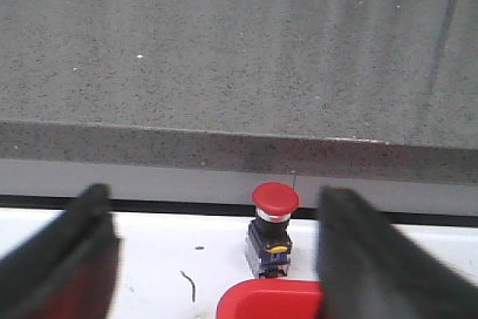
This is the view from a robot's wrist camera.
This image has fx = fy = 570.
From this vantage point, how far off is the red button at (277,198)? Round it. 47 cm
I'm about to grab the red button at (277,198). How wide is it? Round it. 4 cm
